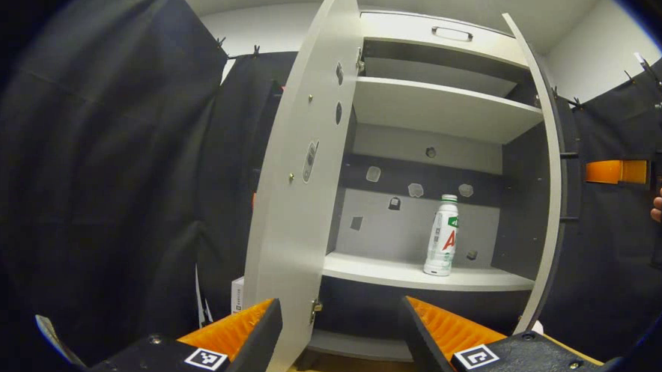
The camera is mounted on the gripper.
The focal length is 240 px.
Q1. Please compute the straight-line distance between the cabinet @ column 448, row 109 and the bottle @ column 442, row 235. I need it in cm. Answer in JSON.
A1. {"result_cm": 35.1}

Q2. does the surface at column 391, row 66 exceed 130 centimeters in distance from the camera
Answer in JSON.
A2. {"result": false}

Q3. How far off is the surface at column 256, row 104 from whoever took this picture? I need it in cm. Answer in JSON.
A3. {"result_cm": 99.2}

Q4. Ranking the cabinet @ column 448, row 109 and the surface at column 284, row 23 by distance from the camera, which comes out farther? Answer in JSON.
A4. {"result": "surface at column 284, row 23"}

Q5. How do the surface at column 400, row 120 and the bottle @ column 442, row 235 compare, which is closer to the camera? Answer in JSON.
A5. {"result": "bottle @ column 442, row 235"}

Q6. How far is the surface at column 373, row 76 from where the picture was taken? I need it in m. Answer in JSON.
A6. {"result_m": 0.684}

